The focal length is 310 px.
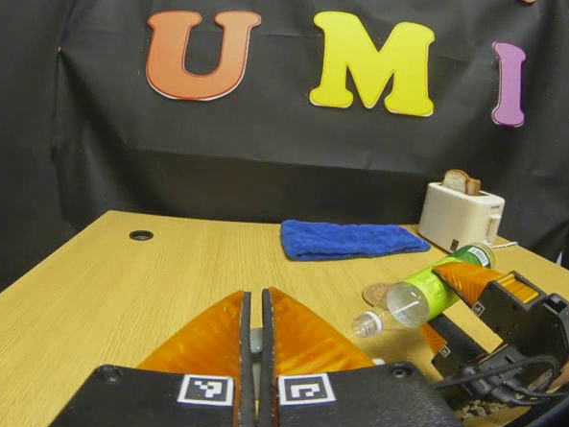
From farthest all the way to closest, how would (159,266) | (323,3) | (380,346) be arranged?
(323,3) > (159,266) > (380,346)

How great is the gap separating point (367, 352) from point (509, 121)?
2.613 feet

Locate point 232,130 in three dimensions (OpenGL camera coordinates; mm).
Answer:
(-122, 223, -692)

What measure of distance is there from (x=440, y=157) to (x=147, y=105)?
776 millimetres

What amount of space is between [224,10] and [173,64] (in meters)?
0.224

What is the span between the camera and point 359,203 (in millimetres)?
758

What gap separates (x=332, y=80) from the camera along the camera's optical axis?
2.211 feet

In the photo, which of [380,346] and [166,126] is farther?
[166,126]

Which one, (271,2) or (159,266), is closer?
(159,266)

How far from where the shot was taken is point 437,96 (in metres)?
0.683

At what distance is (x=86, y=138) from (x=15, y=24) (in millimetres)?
431

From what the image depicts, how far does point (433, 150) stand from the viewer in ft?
2.352

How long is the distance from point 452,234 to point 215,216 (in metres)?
0.570

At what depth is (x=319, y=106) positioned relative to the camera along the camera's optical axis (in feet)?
2.265

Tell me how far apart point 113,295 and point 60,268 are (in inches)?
5.22

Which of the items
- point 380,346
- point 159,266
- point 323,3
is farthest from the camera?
point 323,3

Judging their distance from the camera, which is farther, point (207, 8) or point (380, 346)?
point (207, 8)

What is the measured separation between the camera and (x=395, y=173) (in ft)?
2.396

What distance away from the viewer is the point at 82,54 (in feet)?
1.922

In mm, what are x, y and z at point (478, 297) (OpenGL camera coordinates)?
(148, -78, -192)

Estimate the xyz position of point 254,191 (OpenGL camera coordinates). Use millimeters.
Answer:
(-71, 60, -736)

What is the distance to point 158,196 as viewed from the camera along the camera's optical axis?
2.413ft

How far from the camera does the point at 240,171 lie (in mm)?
717
